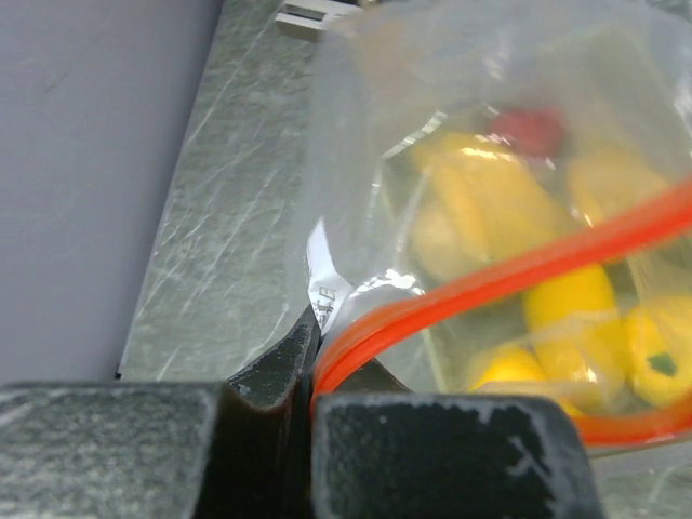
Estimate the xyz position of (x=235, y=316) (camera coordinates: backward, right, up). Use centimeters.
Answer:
(-44.2, -11.4, -5.6)

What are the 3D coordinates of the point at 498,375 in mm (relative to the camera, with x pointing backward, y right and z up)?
(-296, 108, -79)

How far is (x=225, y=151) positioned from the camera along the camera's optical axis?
0.489 metres

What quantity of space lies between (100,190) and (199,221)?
0.345ft

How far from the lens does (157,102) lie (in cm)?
50.0

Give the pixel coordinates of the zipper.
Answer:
[508, 276]

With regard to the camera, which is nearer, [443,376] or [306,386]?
[306,386]

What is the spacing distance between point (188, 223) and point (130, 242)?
0.251ft

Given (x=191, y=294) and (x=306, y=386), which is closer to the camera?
(x=306, y=386)

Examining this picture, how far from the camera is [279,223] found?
1.472ft

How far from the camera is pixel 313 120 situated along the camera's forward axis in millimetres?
464

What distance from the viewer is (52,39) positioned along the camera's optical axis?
379mm

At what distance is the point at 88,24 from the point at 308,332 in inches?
17.76

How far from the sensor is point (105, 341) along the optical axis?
0.481 metres

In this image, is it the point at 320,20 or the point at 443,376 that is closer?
the point at 443,376

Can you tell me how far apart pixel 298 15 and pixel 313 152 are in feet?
0.514

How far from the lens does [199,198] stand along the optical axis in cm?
48.7

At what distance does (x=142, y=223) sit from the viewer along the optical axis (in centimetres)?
50.6
